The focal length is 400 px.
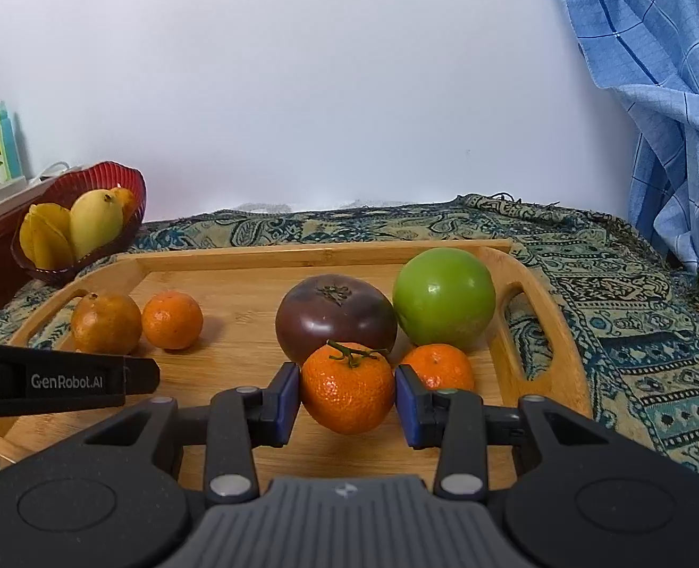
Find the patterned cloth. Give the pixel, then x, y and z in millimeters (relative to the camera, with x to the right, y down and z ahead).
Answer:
[645,341], at (207, 42, 219)

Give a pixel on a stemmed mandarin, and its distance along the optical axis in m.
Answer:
(347,386), 0.129 m

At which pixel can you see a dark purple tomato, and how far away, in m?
(335, 317), 0.197 m

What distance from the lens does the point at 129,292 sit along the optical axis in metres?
0.328

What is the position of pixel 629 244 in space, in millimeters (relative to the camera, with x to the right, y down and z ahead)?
(326, -44, 377)

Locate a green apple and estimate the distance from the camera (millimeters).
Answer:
(444, 299), 200 millimeters

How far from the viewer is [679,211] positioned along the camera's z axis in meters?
0.404

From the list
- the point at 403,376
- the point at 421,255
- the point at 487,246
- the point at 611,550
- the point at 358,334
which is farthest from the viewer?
the point at 487,246

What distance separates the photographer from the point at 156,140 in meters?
0.598

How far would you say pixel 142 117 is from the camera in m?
0.579

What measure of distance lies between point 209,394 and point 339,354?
0.112m

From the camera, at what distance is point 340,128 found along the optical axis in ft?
1.869

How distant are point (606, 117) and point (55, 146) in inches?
40.49

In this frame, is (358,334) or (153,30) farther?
(153,30)

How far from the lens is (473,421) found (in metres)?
0.081

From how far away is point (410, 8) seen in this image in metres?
0.471

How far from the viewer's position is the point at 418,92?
0.533 m

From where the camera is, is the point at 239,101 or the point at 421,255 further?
the point at 239,101

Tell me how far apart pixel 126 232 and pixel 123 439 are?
44.3 cm

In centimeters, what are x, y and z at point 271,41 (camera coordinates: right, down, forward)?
(-11.8, -36.6, 51.1)

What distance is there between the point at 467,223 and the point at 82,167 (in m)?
0.686
